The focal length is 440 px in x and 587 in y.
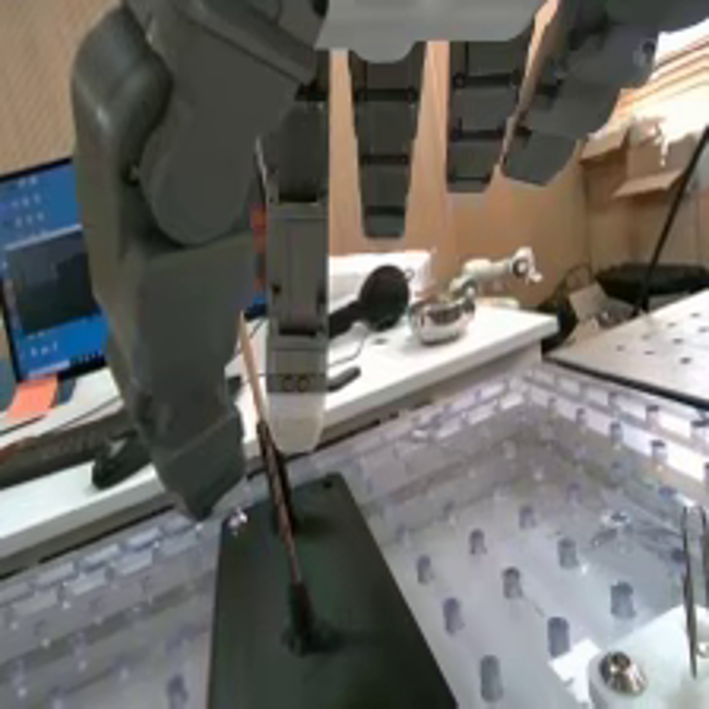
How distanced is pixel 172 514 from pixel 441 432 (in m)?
0.180

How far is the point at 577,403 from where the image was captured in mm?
267

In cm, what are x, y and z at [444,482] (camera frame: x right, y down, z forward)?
(4.6, 5.2, 23.1)

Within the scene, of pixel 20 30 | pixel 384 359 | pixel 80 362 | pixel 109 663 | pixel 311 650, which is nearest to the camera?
pixel 311 650

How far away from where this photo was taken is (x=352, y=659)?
0.135m

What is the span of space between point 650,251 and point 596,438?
10.172ft

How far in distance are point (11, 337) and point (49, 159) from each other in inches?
75.40

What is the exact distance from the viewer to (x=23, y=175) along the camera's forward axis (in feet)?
2.811

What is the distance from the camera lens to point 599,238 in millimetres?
3097

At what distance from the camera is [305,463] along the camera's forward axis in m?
0.296

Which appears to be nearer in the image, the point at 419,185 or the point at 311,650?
the point at 311,650

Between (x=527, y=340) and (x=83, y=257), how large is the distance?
2.787ft

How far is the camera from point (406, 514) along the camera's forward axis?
215 mm

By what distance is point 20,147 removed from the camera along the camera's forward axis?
2.280m

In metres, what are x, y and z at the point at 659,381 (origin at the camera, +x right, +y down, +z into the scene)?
(0.183, 0.013, 0.262)

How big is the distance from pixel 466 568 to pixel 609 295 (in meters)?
2.584

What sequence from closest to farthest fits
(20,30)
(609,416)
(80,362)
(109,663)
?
(109,663), (609,416), (80,362), (20,30)

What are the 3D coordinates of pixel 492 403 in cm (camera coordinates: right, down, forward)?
(9.2, 2.6, 30.1)

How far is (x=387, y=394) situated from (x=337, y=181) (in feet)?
6.704

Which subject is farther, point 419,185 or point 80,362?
point 419,185

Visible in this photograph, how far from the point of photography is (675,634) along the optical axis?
0.386ft

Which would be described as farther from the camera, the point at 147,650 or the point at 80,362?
the point at 80,362

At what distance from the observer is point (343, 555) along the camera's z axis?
0.183 metres
